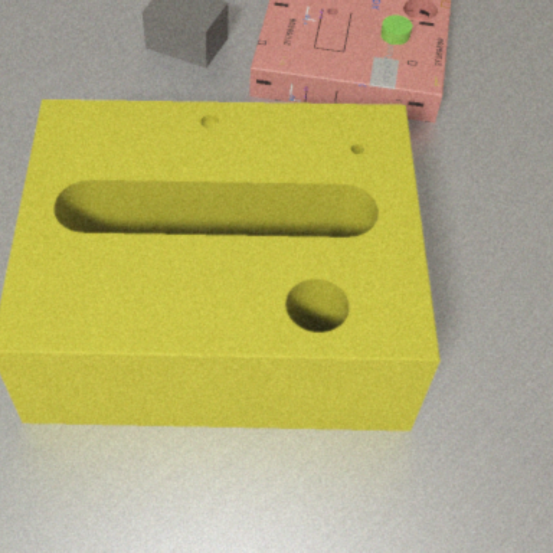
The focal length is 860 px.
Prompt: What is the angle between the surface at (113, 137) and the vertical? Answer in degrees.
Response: 90 deg

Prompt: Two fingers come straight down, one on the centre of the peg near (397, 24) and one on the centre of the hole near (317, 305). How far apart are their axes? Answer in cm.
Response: 18.1cm

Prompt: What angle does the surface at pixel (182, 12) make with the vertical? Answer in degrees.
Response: 90 deg

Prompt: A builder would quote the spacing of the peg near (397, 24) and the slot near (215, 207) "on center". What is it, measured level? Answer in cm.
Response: 15.8cm

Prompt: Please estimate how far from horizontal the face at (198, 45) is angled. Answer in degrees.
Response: 90 deg

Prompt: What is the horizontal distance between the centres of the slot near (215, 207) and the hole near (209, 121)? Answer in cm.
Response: 4.2cm

